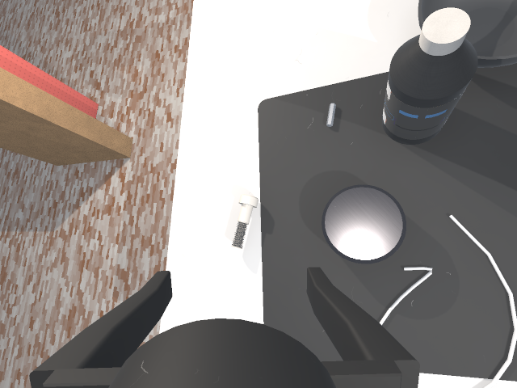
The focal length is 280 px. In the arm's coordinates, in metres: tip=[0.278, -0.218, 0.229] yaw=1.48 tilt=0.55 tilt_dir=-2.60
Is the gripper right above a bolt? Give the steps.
Bolt: pixel (244, 218)
Spot straight below the gripper: (305, 271)
Error right in the image: about -0.070 m
Error up in the image: about 0.067 m
Image right, in the arm's axes = (cos(yaw), sin(yaw)) = (cos(1.48), sin(1.48)) = (0.091, 0.996)
Image up, in the arm's axes = (-sin(yaw), cos(yaw)) = (-0.996, 0.091)
Move = error right * image right + error up * image up = -0.070 * (0.091, 0.996) + 0.067 * (-0.996, 0.091) = (-0.073, -0.064) m
Target = tip + move = (0.278, -0.218) + (-0.073, -0.064) = (0.205, -0.282) m
Length of the move = sqrt((-0.073)^2 + (-0.064)^2) = 0.097 m
Lined up (within 0.02 m)? 0.097 >= 0.02, so no
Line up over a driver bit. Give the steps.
Driver bit: pixel (330, 115)
Spot straight below the gripper: (305, 271)
Error right in the image: about 0.048 m
Error up in the image: about 0.195 m
Image right, in the arm's axes = (cos(yaw), sin(yaw)) = (cos(1.48), sin(1.48)) = (0.091, 0.996)
Image up, in the arm's axes = (-sin(yaw), cos(yaw)) = (-0.996, 0.091)
Move = error right * image right + error up * image up = 0.048 * (0.091, 0.996) + 0.195 * (-0.996, 0.091) = (-0.190, 0.066) m
Target = tip + move = (0.278, -0.218) + (-0.190, 0.066) = (0.088, -0.152) m
Length of the move = sqrt((-0.190)^2 + 0.066^2) = 0.201 m
Lined up before moving (within 0.02 m)? 0.201 >= 0.02, so no
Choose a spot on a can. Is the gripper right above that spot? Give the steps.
Can: pixel (363, 224)
Spot straight below the gripper: (305, 271)
Error right in the image: about 0.071 m
Error up in the image: about 0.048 m
Image right, in the arm's axes = (cos(yaw), sin(yaw)) = (cos(1.48), sin(1.48)) = (0.091, 0.996)
Image up, in the arm's axes = (-sin(yaw), cos(yaw)) = (-0.996, 0.091)
Move = error right * image right + error up * image up = 0.071 * (0.091, 0.996) + 0.048 * (-0.996, 0.091) = (-0.041, 0.075) m
Target = tip + move = (0.278, -0.218) + (-0.041, 0.075) = (0.237, -0.143) m
Length of the move = sqrt((-0.041)^2 + 0.075^2) = 0.085 m
Lined up (within 0.02 m)? 0.085 >= 0.02, so no
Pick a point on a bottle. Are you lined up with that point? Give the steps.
Bottle: pixel (429, 78)
Spot straight below the gripper: (305, 271)
Error right in the image: about 0.132 m
Error up in the image: about 0.153 m
Image right, in the arm's axes = (cos(yaw), sin(yaw)) = (cos(1.48), sin(1.48)) = (0.091, 0.996)
Image up, in the arm's axes = (-sin(yaw), cos(yaw)) = (-0.996, 0.091)
Move = error right * image right + error up * image up = 0.132 * (0.091, 0.996) + 0.153 * (-0.996, 0.091) = (-0.140, 0.145) m
Target = tip + move = (0.278, -0.218) + (-0.140, 0.145) = (0.138, -0.073) m
Length of the move = sqrt((-0.140)^2 + 0.145^2) = 0.202 m
Lined up (within 0.02 m)? 0.202 >= 0.02, so no
